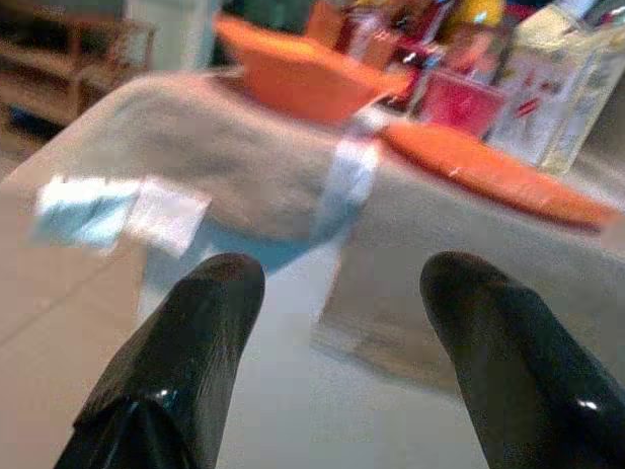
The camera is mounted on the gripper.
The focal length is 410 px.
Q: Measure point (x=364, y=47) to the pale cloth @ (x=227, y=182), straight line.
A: 17.2 in
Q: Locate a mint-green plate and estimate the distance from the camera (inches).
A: no mint-green plate in this image
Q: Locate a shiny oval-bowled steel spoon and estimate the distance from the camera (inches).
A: no shiny oval-bowled steel spoon in view
